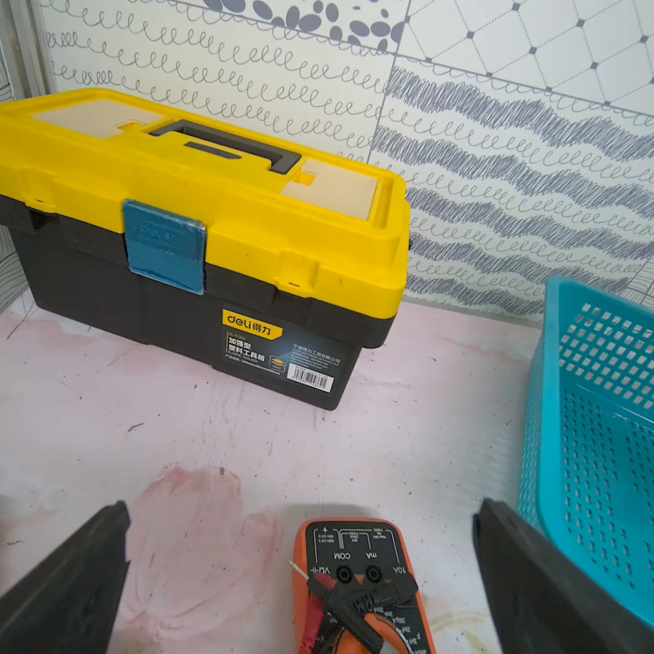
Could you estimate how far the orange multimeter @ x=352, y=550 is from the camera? Roughly 0.239 metres from the viewpoint.
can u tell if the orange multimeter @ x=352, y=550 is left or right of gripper I'd say right.
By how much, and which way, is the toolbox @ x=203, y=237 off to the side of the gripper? 0.071 metres left or so.
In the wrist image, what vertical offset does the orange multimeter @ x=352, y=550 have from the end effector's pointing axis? It's 0.146 metres down.
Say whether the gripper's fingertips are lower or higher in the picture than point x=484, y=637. The gripper's fingertips are higher in the picture.
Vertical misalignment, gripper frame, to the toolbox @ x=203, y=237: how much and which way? Target offset 0.018 metres up.
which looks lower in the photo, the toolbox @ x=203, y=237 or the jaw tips In the photo, the jaw tips appear lower than the toolbox @ x=203, y=237.
